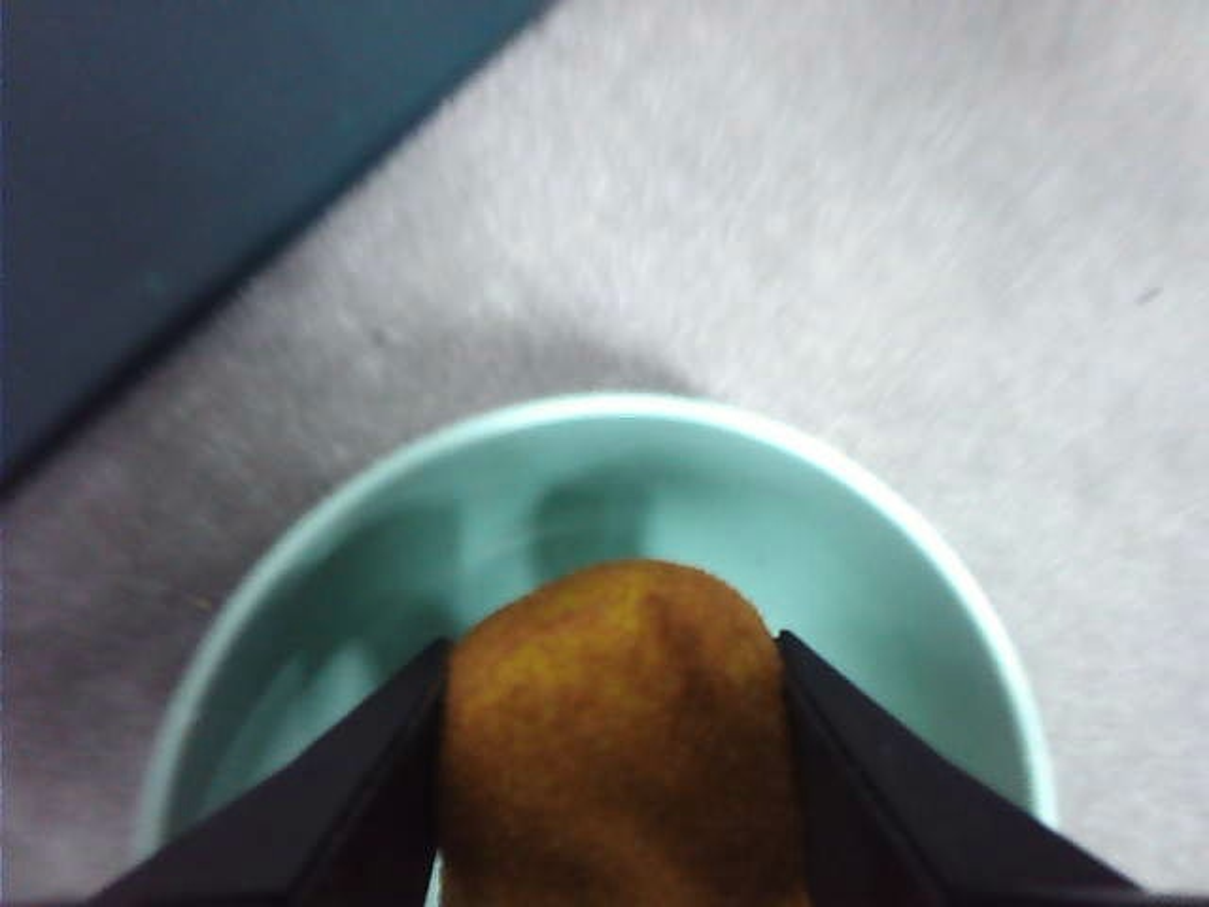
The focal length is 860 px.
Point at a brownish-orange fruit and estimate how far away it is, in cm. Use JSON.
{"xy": [614, 770], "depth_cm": 9.1}
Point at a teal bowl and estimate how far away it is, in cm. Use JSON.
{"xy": [526, 492], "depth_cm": 14.8}
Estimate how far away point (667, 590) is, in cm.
10.4
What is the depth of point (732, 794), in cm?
9.4
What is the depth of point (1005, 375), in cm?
19.9
